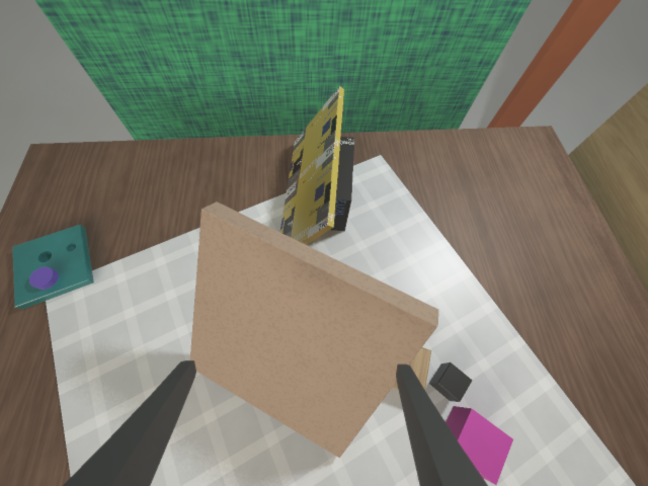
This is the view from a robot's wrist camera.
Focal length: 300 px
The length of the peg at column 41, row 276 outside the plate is 8 millimetres.
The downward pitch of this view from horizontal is 64°.
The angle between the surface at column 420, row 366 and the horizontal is 0°.
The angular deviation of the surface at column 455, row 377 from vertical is 90°.
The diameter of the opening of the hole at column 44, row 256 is 13 millimetres.
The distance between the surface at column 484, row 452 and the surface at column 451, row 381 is 55 millimetres.
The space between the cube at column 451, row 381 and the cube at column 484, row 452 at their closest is 5 millimetres.
